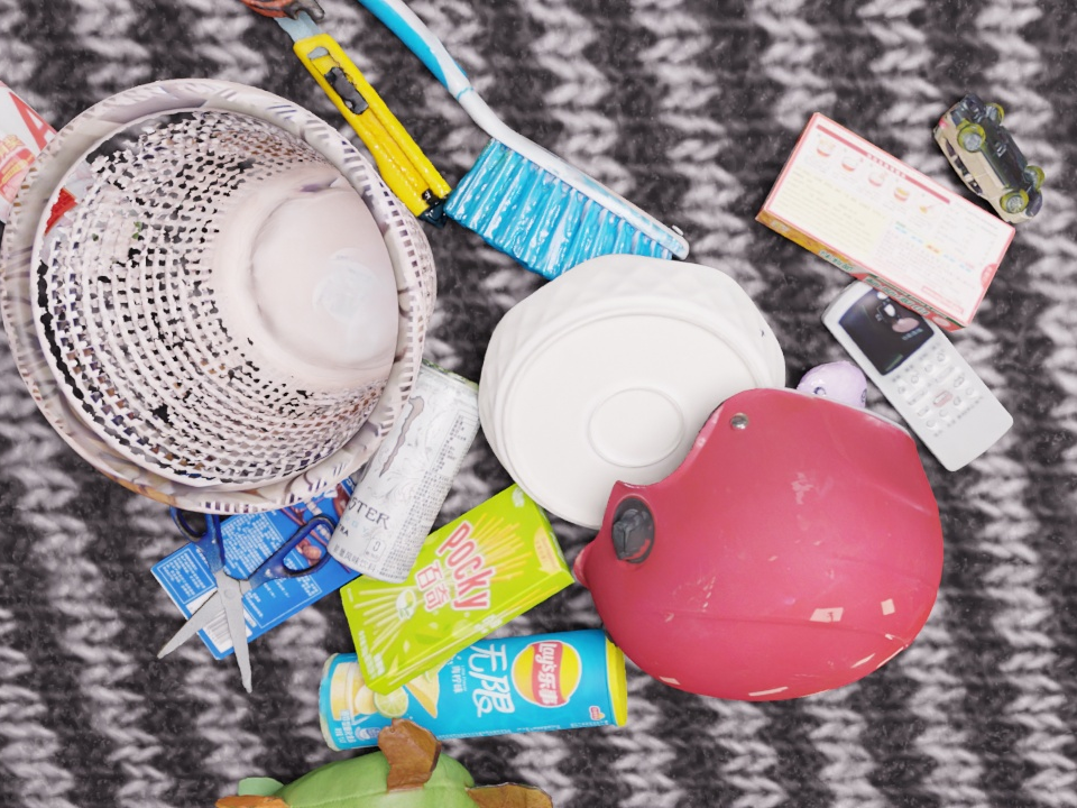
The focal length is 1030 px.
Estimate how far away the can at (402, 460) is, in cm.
70.2
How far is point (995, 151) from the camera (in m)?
0.658
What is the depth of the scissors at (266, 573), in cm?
72.8
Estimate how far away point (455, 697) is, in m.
0.705
